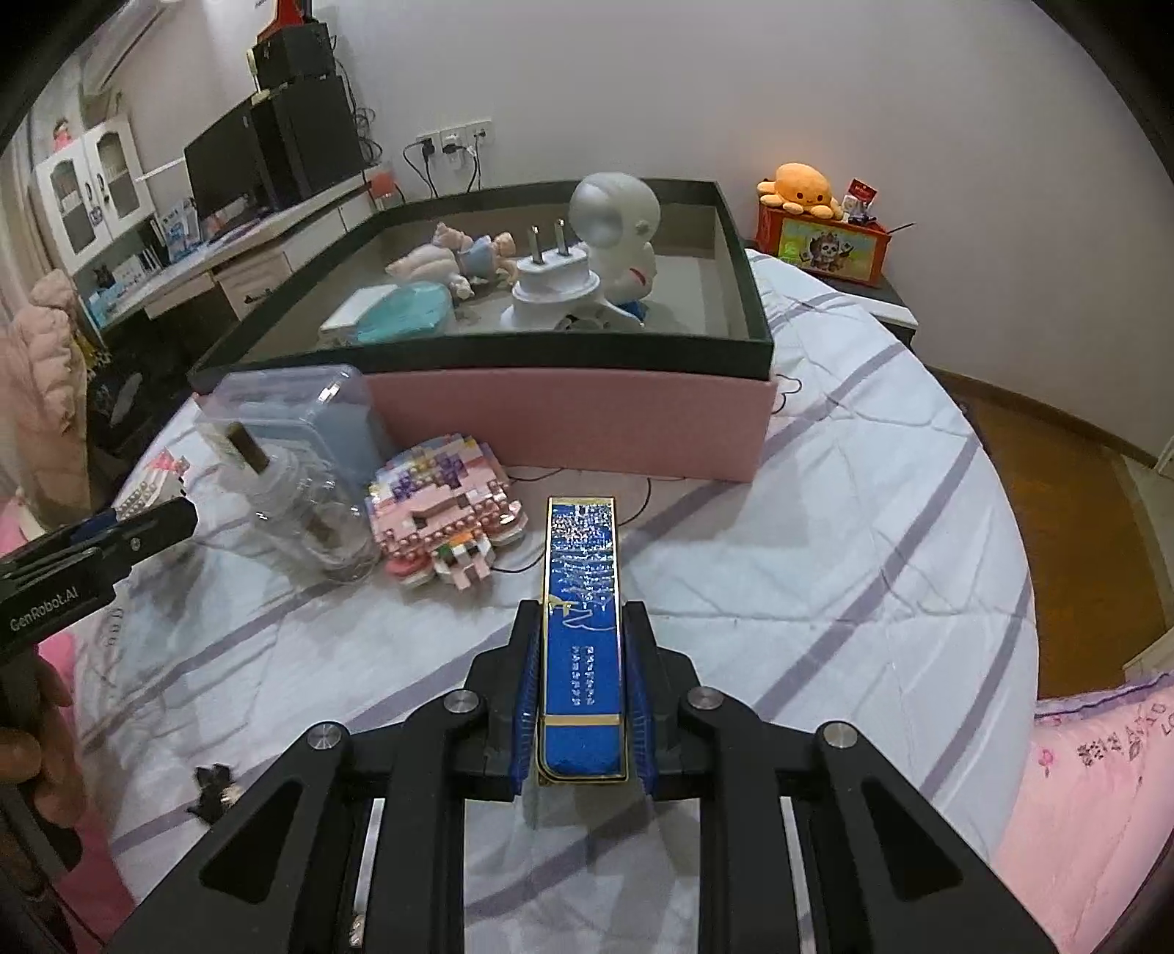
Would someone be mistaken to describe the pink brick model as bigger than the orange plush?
yes

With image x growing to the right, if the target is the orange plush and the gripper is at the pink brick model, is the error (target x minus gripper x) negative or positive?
positive

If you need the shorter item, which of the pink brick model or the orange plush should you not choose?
the orange plush

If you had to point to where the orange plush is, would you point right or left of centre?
right

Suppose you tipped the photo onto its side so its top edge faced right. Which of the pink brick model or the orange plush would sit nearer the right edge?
the orange plush

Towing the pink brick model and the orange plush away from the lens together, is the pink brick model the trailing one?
yes

